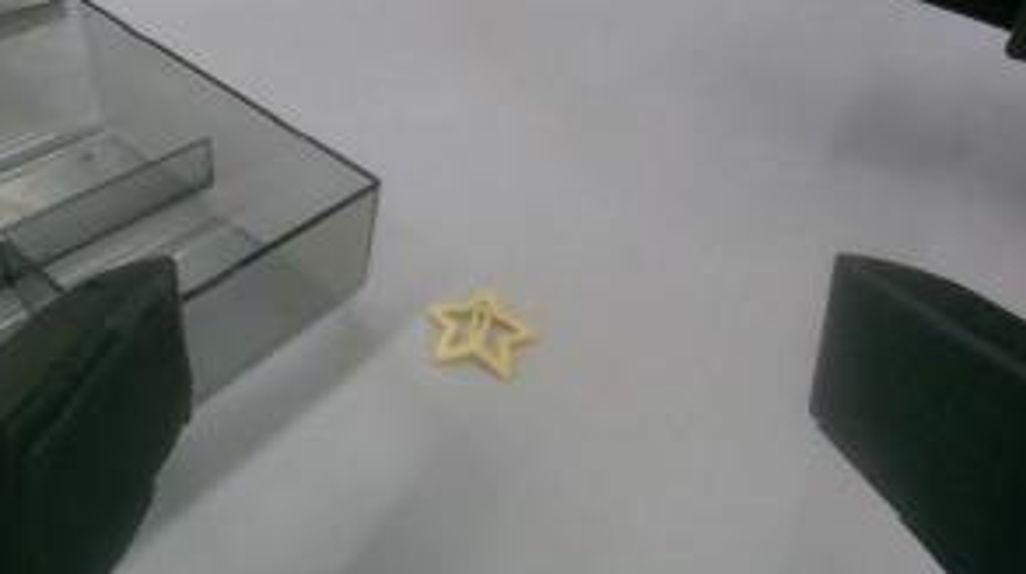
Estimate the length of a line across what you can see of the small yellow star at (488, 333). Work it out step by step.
Real size: about 2.6 cm
Endpoints: (429, 318), (524, 343)
Size in the image = sqrt((524 - 429)^2 + (343 - 318)^2) = 98 px
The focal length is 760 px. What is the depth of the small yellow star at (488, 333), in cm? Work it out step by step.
Depth = focal length * real size / size in the image = 760 * 2.6 / 98 = 20.2 cm
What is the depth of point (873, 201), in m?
0.28
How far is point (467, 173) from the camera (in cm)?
26.1
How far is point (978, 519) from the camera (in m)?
0.07
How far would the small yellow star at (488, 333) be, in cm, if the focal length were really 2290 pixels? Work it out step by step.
Depth = focal length * real size / size in the image = 2290 * 2.6 / 98 = 60.8 cm
